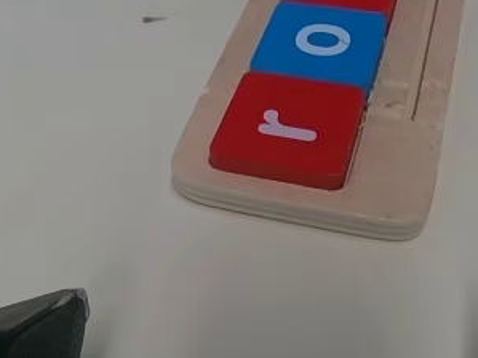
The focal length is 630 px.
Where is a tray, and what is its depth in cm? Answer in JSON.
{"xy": [427, 106], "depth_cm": 14.7}
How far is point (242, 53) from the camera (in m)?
0.161
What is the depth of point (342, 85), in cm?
14.6
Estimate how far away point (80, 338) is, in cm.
10.5
